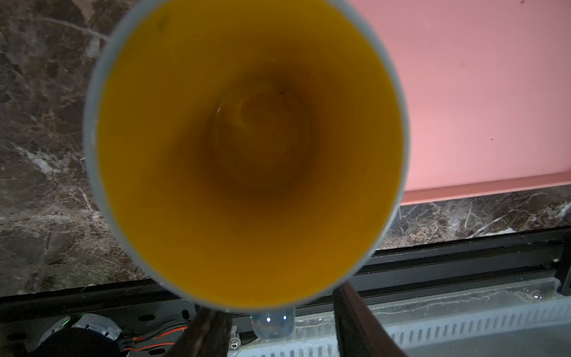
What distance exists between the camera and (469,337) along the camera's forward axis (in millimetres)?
249

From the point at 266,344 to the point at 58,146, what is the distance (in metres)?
0.255

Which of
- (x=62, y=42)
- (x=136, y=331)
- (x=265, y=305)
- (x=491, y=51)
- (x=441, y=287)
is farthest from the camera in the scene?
(x=441, y=287)

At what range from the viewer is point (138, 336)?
0.195 m

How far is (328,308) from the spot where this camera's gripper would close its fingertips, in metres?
0.153

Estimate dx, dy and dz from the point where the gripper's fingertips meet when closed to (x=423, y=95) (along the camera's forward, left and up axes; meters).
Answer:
(0.073, -0.118, 0.116)

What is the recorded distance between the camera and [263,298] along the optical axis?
0.065 metres

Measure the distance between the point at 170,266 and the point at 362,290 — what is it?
215 millimetres

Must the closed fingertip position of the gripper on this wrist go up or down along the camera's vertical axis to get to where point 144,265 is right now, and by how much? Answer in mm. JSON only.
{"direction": "up", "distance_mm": 28}

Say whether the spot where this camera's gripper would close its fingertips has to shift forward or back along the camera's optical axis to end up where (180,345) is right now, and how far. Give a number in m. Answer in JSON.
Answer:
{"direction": "back", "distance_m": 0.035}

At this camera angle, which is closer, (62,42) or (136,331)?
(62,42)

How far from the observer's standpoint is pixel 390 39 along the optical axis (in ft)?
0.506

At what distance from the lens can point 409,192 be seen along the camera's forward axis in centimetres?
18.9

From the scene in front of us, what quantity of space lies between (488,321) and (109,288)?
42.1 cm

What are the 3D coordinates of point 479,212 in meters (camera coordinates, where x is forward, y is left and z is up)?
(0.207, -0.203, -0.032)

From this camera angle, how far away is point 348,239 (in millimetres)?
71

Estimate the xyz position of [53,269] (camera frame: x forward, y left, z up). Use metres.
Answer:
(0.177, 0.203, -0.075)

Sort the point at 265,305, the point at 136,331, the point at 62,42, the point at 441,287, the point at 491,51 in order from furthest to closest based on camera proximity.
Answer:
the point at 441,287, the point at 136,331, the point at 491,51, the point at 62,42, the point at 265,305

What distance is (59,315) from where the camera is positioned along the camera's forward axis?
0.566 feet

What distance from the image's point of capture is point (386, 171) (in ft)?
0.205

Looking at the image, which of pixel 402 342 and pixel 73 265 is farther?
pixel 402 342

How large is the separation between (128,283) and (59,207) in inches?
3.30

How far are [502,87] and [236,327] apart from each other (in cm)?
32.7

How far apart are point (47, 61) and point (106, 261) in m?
0.151

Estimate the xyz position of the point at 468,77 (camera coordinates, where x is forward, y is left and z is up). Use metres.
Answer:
(0.167, -0.155, 0.079)

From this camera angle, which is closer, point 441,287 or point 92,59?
point 92,59

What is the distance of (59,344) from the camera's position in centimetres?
16.0
